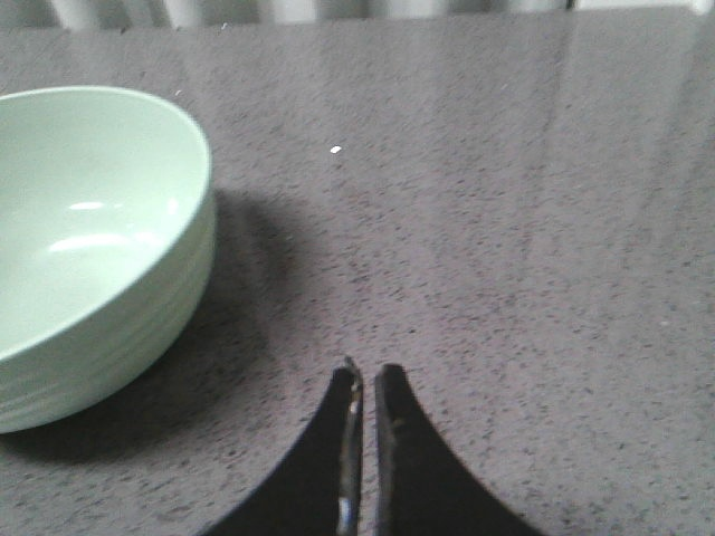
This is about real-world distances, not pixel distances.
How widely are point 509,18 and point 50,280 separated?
0.481 m

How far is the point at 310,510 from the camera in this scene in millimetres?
67

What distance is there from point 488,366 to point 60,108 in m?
0.269

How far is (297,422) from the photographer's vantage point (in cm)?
25.7

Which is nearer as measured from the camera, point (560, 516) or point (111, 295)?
point (111, 295)

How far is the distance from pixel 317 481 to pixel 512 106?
416mm

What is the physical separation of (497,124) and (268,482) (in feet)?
1.285

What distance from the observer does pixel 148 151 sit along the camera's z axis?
12.14 inches

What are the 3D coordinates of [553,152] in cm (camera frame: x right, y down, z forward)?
(13.7, -7.4, 39.3)

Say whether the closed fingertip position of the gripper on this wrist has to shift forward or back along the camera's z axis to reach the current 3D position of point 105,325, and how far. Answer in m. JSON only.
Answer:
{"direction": "forward", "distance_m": 0.081}

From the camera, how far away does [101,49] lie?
0.570 meters

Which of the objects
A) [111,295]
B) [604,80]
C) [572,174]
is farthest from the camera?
[604,80]

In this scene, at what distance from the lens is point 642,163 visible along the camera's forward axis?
0.378 m

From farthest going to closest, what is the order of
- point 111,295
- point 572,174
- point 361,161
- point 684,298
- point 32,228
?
1. point 361,161
2. point 572,174
3. point 32,228
4. point 684,298
5. point 111,295

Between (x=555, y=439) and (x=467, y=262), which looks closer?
(x=555, y=439)

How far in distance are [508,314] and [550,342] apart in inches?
1.00

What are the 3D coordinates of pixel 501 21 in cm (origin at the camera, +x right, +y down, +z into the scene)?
(14.0, -23.7, 55.6)

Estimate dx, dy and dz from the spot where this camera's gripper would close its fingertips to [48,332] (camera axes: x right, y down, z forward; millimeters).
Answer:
(-104, -7, 66)

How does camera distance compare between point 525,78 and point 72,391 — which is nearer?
point 72,391

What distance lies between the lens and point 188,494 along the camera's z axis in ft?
0.772

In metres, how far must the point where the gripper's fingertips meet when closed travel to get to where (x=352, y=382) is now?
0.017

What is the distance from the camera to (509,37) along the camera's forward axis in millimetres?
530

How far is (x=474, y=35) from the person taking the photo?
537 mm

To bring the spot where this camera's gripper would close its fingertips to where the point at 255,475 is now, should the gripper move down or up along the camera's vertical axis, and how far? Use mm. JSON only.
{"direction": "down", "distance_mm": 64}

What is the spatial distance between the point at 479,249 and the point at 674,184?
0.465 ft

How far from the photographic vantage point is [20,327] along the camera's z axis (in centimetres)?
29.8

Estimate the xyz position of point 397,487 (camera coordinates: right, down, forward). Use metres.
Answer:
(0.005, 0.030, 0.071)
